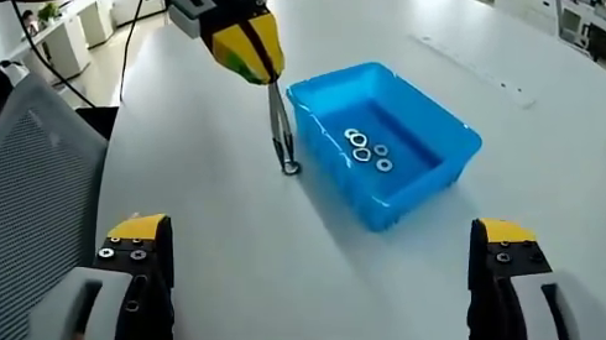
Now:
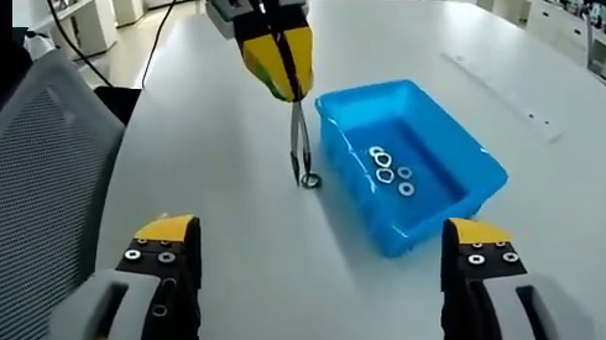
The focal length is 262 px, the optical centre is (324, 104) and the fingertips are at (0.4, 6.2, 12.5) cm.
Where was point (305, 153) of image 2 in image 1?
[287, 137]
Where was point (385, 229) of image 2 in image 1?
[365, 203]
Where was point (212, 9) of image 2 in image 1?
[176, 12]
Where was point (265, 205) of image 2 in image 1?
[248, 197]
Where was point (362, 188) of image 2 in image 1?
[340, 168]
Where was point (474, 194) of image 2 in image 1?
[449, 161]
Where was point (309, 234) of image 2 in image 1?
[295, 218]
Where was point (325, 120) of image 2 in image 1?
[298, 108]
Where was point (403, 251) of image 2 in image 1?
[389, 224]
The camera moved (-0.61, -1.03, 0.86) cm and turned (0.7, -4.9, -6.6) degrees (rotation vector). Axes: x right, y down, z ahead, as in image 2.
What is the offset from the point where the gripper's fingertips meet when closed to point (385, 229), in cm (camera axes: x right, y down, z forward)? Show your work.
Same point in image 1: (365, 203)
Lens distortion: too large to triangulate
Estimated depth ≈ 16.4 cm
Right of the camera ≈ 4.2 cm
Down from the camera ≈ 8.7 cm
From the fingertips = (right, down, depth) - fingertips = (4.2, 8.7, 16.4) - (0.4, 6.2, 12.5) = (3.8, 2.5, 3.9) cm
Between the fingers? no
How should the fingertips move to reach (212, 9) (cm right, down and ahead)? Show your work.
Same point in image 1: (176, 12)
Lens distortion: too large to triangulate
Estimated depth ≈ 16.9 cm
Right of the camera ≈ -8.2 cm
Down from the camera ≈ -6.9 cm
From the fingertips = (right, down, depth) - fingertips = (-8.2, -6.9, 16.9) - (0.4, 6.2, 12.5) = (-8.6, -13.1, 4.4) cm
Between the fingers? no
